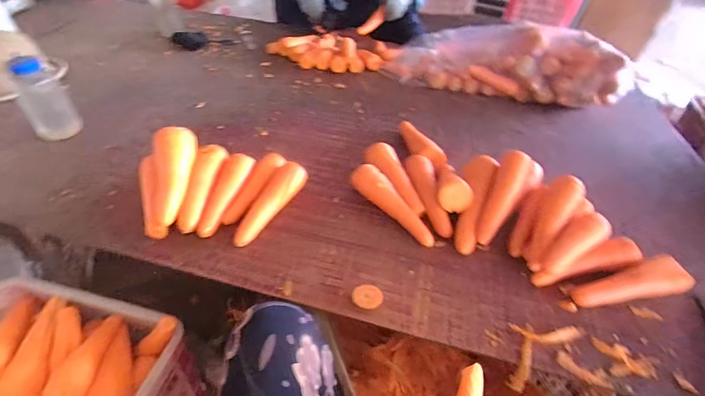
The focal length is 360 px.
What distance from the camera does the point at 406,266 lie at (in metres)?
0.602

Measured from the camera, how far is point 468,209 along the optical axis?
643mm

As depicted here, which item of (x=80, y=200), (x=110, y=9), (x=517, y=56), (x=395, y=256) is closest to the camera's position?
(x=395, y=256)

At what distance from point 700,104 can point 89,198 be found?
1.762 meters

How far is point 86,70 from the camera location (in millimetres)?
1070

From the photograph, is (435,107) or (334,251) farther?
(435,107)

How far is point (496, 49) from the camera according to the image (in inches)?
42.64

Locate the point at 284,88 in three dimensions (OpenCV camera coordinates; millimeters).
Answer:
(-199, -320, 1050)

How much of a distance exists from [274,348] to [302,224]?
28.6 centimetres

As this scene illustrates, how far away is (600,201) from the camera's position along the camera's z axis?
1.042 metres

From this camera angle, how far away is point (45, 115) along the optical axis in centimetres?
77.9

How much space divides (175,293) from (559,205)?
0.888 metres

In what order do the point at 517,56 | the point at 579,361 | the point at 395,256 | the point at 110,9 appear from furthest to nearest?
the point at 110,9
the point at 517,56
the point at 395,256
the point at 579,361

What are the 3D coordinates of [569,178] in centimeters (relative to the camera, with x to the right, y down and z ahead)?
(38.9, -3.4, 64.6)

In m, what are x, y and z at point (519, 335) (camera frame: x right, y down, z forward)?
(0.238, 0.196, 0.514)

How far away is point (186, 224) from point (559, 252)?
2.013ft

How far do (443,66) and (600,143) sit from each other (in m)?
0.484

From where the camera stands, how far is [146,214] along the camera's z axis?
2.031 ft

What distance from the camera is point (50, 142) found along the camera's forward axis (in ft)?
2.643

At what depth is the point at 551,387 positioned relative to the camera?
2.066 feet

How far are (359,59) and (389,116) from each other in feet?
1.080

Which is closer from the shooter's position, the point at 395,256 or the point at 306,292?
the point at 306,292

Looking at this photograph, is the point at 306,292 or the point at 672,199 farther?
the point at 672,199
